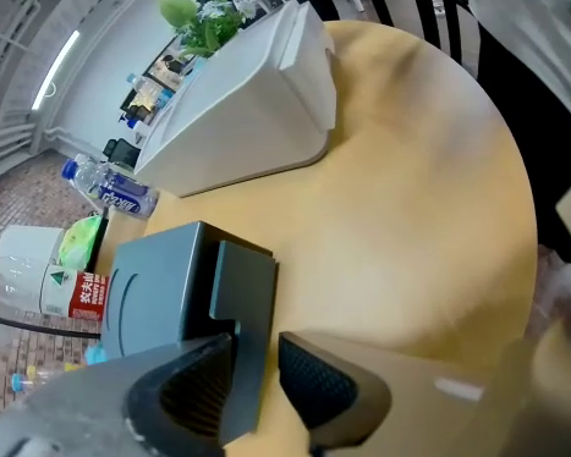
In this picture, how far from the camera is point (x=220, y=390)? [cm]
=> roughly 7.9cm
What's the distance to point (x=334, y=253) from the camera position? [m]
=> roughly 0.112m
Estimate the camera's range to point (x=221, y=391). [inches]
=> roughly 3.1in
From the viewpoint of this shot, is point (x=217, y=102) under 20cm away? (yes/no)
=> yes
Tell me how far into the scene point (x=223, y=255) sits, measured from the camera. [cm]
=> roughly 9.1cm
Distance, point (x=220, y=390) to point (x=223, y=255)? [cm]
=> roughly 8.0cm
